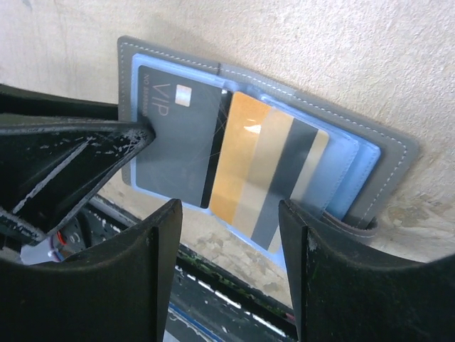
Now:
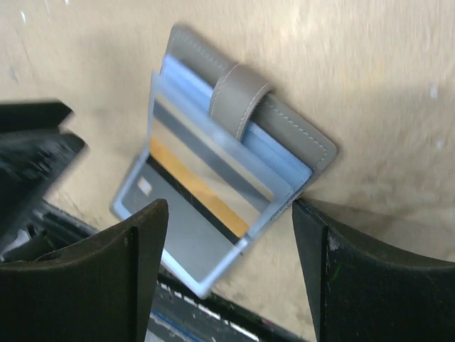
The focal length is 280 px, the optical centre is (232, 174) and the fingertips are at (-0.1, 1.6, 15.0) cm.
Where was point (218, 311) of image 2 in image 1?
[238, 299]
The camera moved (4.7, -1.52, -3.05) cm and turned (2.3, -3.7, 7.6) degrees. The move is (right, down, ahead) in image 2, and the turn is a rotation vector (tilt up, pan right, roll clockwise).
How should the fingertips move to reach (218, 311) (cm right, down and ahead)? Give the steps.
Same point in image 1: (238, 299)
Lens distortion: small
Without the rotation = (238, 299) rotated by (-2.3, 3.7, -7.6) degrees = (274, 310)
Disparity in x = 274 - 218 = 56 px
Pixels from centre = 274 - 232 = 42 px
Depth = (focal length * move right - pixels from centre * move ahead) / disparity = (280 * 4.7 - 42 * (-3.05)) / 56 = (1316 - (-128.1)) / 56 = 1444.1 / 56 = 25.8 cm
Right of the camera = (x - centre x) * depth / focal length = (218 - 232) * 25.8 / 280 = -1.3 cm
Down from the camera = (y - centre y) * depth / focal length = (311 - 174) * 25.8 / 280 = 12.6 cm
Offset = (right, down, depth) - fingertips = (-1.3, 12.6, 25.8) - (-0.1, 1.6, 15.0) = (-1.2, 11.0, 10.8) cm
Between the fingers? no
